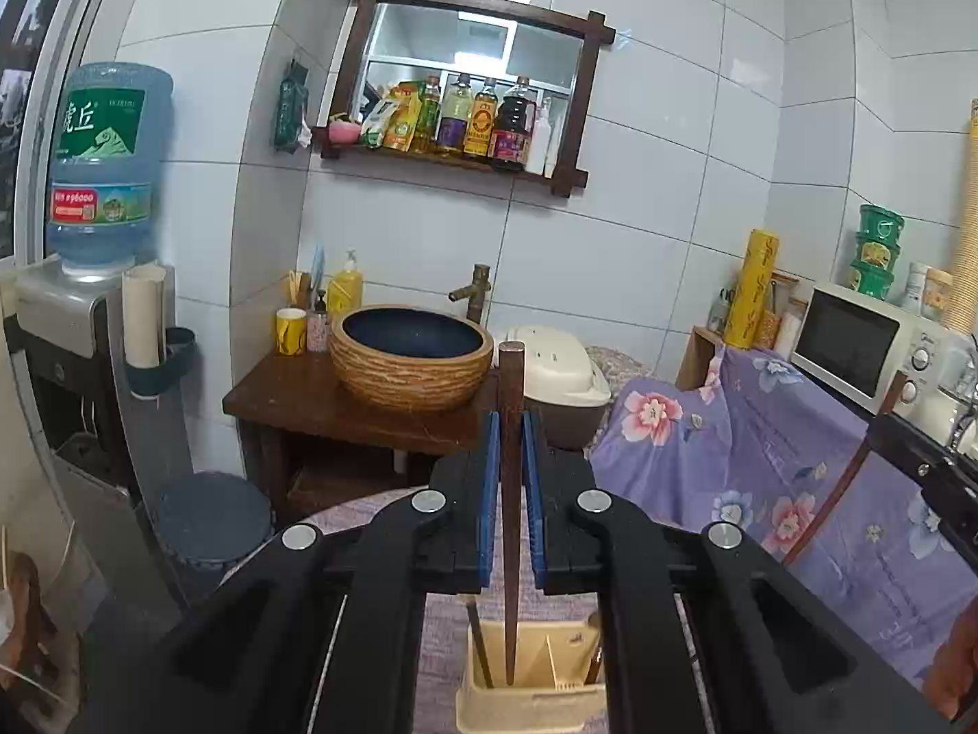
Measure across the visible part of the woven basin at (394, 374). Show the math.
Real size ≈ 33.8 cm
Edge pixels: (331, 343), (485, 375)
Size in pixels = √((485 − 331)² + (375 − 343)²) = 157 px
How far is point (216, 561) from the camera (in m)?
0.571
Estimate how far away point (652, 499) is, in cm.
83.6
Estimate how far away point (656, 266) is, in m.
1.269
